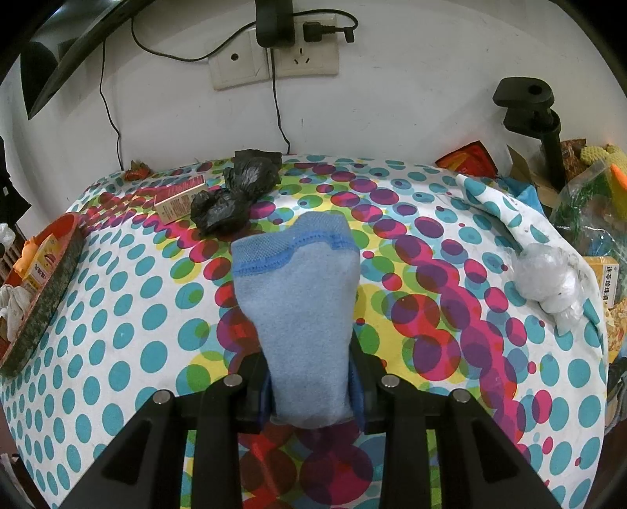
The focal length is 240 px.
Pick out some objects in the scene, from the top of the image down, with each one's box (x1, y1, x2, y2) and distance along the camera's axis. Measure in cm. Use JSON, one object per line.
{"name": "red snack packet", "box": [435, 141, 497, 179], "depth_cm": 24.1}
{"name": "black plastic bag", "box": [191, 149, 282, 236], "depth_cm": 21.7}
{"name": "red snack packet", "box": [124, 161, 152, 182], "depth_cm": 35.1}
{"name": "small cardboard box", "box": [154, 175, 207, 224], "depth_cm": 21.8}

